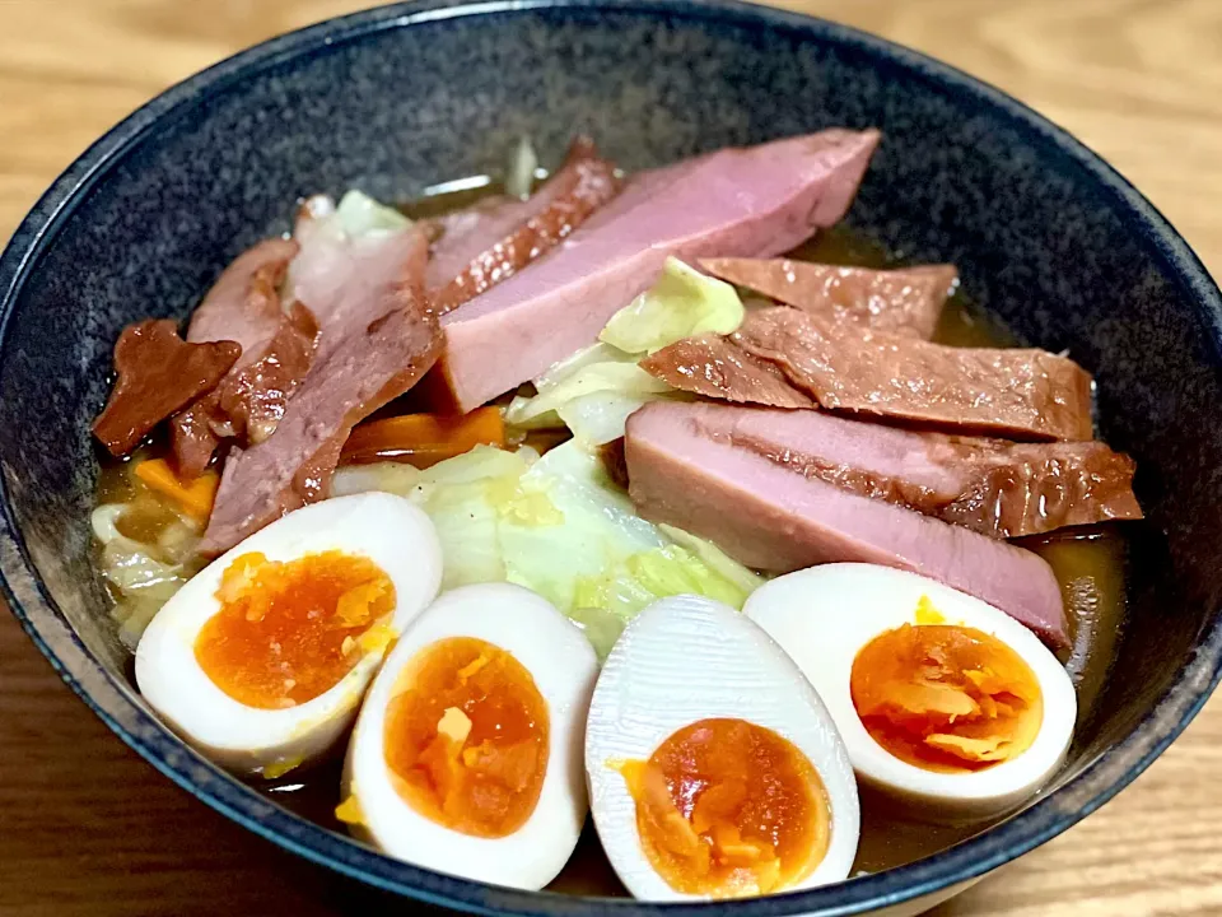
A grasp on the sliced carrot at pixel (x=424, y=437) requires a jaw opening of about 9 millimetres.
In real life, the sliced pork ham at pixel (x=936, y=469) is about 81 millimetres long.
Straight-line distance, the sliced carrot at pixel (x=424, y=437) to the white egg white at pixel (x=884, y=606): 86 millimetres.
